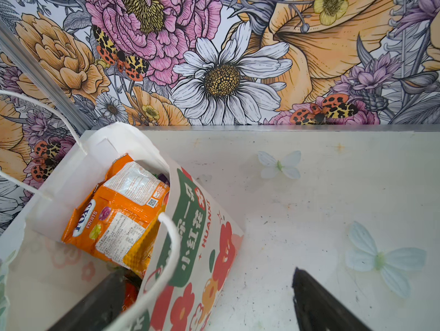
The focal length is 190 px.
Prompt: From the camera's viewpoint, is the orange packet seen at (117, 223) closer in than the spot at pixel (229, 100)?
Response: Yes.

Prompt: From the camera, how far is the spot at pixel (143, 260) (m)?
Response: 0.215 meters.

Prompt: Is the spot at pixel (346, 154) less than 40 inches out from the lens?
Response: Yes.

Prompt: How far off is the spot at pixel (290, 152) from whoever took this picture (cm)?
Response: 48.5 centimeters.

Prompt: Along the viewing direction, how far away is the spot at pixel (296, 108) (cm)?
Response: 52.3 centimeters.

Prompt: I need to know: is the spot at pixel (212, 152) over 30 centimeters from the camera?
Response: Yes.

